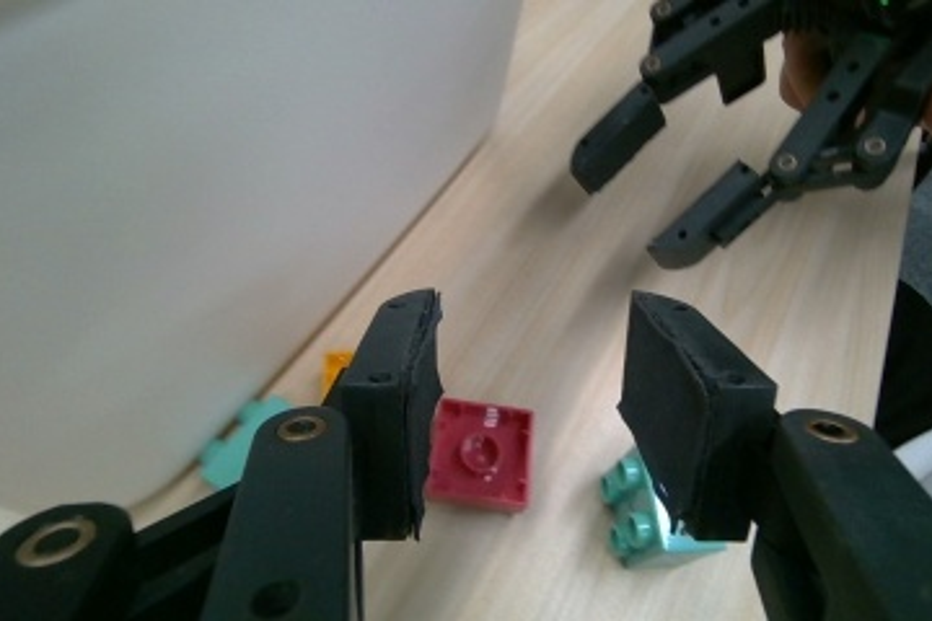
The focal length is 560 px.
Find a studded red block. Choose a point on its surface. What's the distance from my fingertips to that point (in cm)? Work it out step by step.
Where the fingertips would meet: pixel (534, 347), depth: about 11.4 cm
Studded red block: pixel (480, 456), depth: about 18.1 cm
Ahead = object depth - fingertip depth = 18.1 - 11.4 = 6.7 cm
Right of the fingertips: about -1.2 cm
Down from the fingertips: about 4.0 cm
Straight-line distance = sqrt(ahead^2 + right^2 + down^2) = sqrt(6.7^2 + (-1.2)^2 + 4.0^2) = 7.9 cm
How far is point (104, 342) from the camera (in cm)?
11.0
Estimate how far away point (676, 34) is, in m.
0.204
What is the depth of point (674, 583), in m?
0.176
